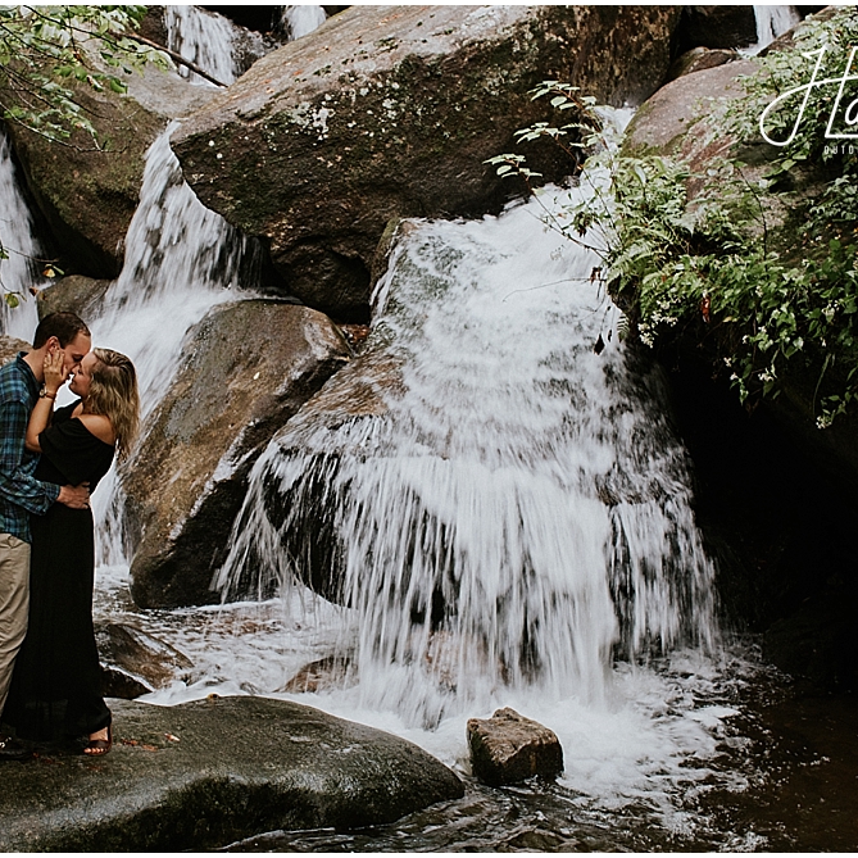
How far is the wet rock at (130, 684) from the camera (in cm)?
570.3
